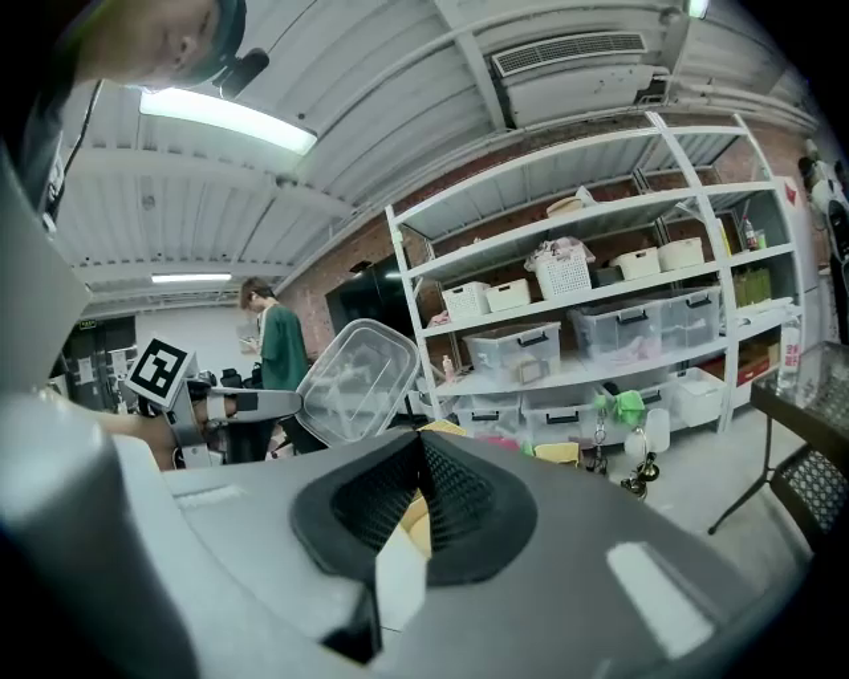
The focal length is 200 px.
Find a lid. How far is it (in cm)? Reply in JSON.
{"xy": [354, 387], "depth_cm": 25.4}
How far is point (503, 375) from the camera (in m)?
1.038
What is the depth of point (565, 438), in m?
0.930
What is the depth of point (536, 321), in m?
1.494
